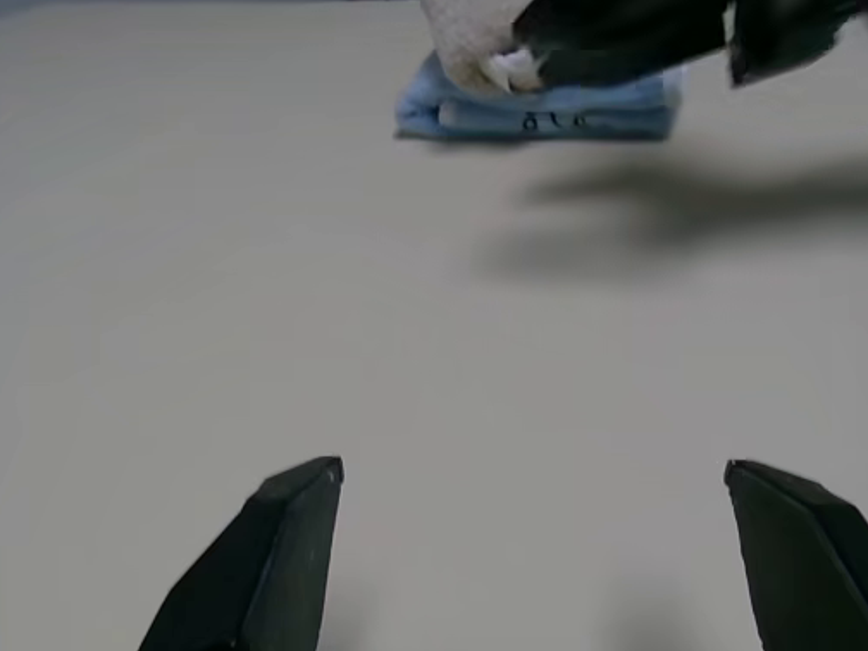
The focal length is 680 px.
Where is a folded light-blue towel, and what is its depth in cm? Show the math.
Location: (538, 112)
Edges: (403, 94), (678, 113)
Size in pixels = √((678 - 403)² + (113 - 94)²) = 276 px
Real size ≈ 17.6 cm
Distance from the camera = focal length · real size / size in pixels = 680 · 17.6 / 276 = 43.4 cm
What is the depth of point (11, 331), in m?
0.328
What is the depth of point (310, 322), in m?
0.309
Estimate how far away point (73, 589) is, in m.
0.207
